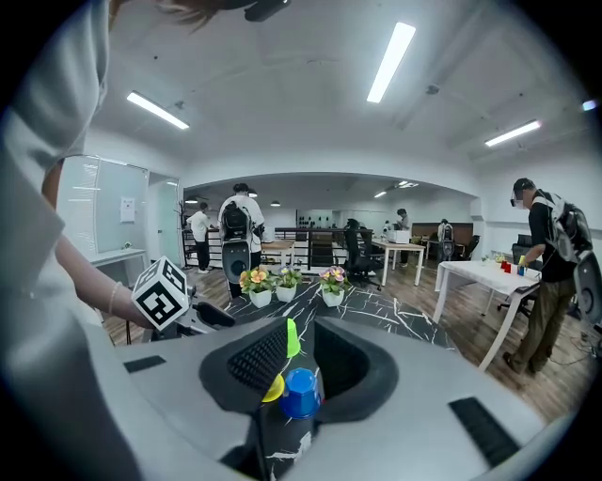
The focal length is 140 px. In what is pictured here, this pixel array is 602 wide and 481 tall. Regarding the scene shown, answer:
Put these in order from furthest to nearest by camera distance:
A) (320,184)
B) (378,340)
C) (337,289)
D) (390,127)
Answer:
(320,184) > (390,127) > (337,289) > (378,340)

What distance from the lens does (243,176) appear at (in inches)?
102.62

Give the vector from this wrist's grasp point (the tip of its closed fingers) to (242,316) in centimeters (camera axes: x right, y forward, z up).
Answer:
(-19.7, 34.3, -18.9)

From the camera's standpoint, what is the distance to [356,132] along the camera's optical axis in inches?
87.01

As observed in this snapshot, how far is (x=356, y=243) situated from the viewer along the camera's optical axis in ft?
6.831

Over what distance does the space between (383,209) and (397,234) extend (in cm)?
255.1

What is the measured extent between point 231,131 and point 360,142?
8.652 ft

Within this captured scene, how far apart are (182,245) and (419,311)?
161.85 inches

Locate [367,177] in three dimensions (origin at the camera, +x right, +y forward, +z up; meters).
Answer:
(1.358, 2.570, 1.429)

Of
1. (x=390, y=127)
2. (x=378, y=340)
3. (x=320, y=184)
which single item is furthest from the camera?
(x=320, y=184)

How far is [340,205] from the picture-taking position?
4.446 meters

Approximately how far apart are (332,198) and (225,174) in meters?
3.176

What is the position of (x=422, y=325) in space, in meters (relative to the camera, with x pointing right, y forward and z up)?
(0.406, 0.349, -0.261)

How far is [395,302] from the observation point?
0.511 meters

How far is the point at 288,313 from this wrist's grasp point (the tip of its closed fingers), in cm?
41.6

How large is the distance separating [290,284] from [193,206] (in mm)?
5178

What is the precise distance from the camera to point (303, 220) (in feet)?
15.308

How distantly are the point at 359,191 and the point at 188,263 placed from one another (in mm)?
5503

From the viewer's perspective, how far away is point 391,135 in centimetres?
216.8

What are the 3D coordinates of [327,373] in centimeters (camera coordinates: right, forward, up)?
(2.0, 8.3, -9.3)

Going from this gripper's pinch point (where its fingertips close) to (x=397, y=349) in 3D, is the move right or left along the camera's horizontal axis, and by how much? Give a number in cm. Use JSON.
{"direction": "right", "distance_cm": 5.3}

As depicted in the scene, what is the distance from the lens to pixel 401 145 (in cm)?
221.1

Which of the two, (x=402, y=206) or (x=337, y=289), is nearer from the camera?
(x=337, y=289)

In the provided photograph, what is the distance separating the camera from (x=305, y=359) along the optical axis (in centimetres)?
28.7

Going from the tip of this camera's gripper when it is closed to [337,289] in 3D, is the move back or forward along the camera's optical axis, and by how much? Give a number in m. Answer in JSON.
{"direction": "forward", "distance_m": 0.371}

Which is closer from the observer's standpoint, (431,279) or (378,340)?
(378,340)
